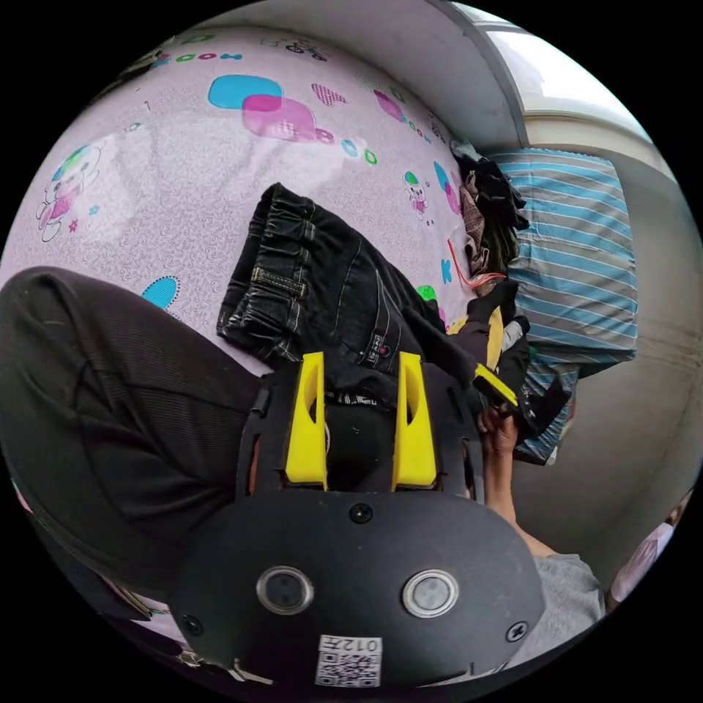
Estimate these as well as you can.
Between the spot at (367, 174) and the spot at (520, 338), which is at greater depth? spot at (520, 338)
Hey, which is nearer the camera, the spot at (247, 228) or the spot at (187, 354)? spot at (187, 354)
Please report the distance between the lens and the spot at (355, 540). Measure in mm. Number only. 40
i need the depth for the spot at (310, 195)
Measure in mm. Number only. 296
